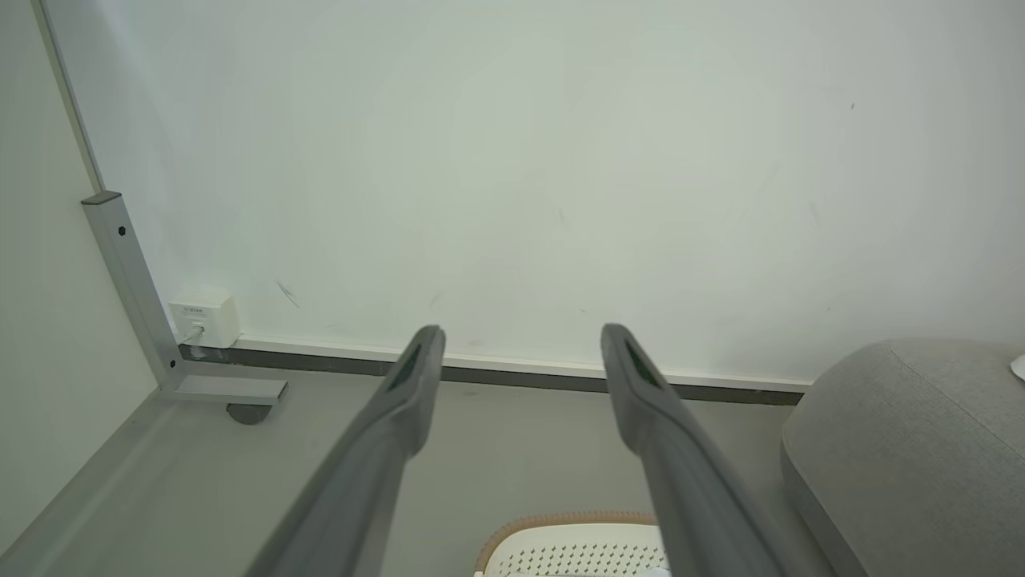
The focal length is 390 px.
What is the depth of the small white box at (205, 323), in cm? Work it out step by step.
Actual size ≈ 10.6 cm
Opposite edges: (199, 289), (210, 346)
Size in pixels = √((210 - 199)² + (346 - 289)²) = 58 px
Depth = focal length × actual size / size in pixels = 390 × 10.6 / 58 = 71.3 cm
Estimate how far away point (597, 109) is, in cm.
56.5
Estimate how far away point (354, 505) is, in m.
0.063
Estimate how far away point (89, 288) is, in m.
0.475
